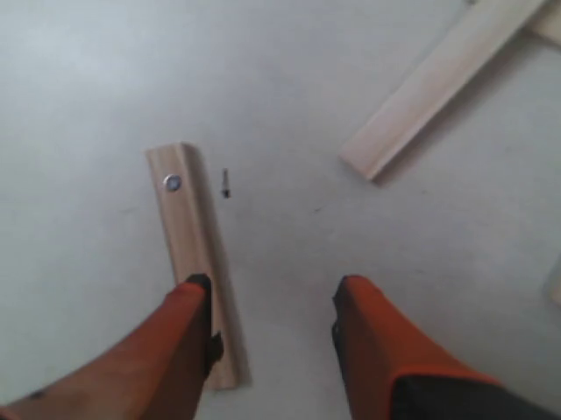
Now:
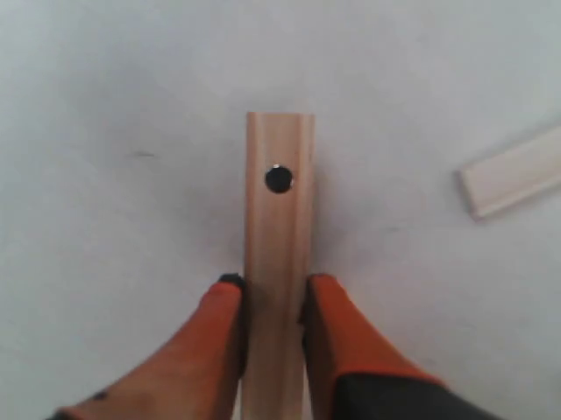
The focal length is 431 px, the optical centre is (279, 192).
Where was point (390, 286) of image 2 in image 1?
[321, 256]
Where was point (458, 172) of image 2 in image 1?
[338, 153]
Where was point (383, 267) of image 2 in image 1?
[310, 242]
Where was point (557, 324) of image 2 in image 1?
[480, 250]
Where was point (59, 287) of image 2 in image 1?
[95, 320]
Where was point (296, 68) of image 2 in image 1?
[199, 121]
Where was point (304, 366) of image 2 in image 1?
on the gripper
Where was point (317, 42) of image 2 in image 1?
[206, 99]
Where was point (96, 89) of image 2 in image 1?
[84, 179]
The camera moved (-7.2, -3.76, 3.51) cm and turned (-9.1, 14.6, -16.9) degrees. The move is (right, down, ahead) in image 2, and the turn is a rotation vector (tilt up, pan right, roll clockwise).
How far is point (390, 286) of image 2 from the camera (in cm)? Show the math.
Match in image 1: (321, 256)
Lens distortion: small
Without the rotation = (321, 256) rotated by (9.1, -14.6, 16.9) degrees = (202, 181)
Shift in x = 202 - 390 = -188 px
Pixels from centre = 202 - 279 = -77 px
Depth = (focal length * move right - pixels from centre * move ahead) / shift = (431 * (-7.2) - (-77) * 3.51) / (-188) = (-3103.2 - (-270.27)) / (-188) = -2832.93 / (-188) = 15.1 cm
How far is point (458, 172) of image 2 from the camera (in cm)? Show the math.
Match in image 1: (338, 153)
Lens distortion: small
Without the rotation = (338, 153) rotated by (9.1, -14.6, 16.9) degrees = (248, 87)
Shift in x = 248 - 458 = -210 px
Pixels from centre = 248 - 279 = -31 px
Depth = (focal length * move right - pixels from centre * move ahead) / shift = (431 * (-7.2) - (-31) * 3.51) / (-210) = (-3103.2 - (-108.81)) / (-210) = -2994.39 / (-210) = 14.3 cm
